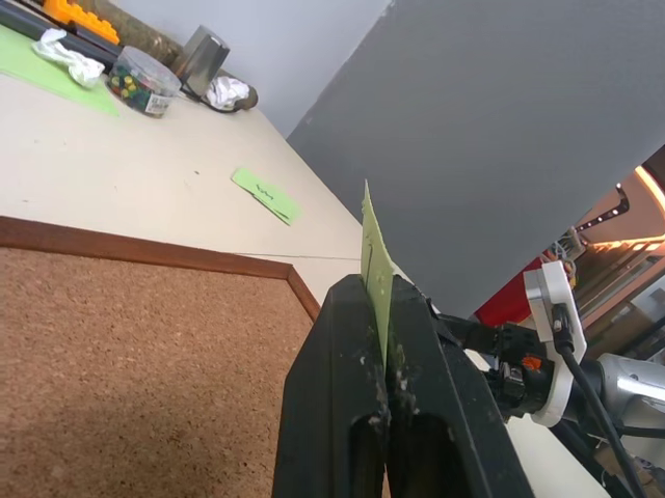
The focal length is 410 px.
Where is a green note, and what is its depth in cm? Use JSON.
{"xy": [266, 192], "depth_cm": 47.5}
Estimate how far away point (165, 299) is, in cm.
21.5
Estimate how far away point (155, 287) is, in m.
0.216
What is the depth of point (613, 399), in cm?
28.1
